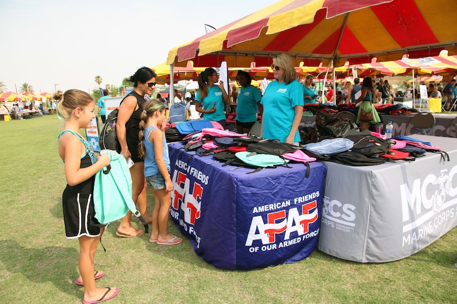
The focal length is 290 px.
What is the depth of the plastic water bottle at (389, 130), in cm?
591.4
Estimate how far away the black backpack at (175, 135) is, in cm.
433.2
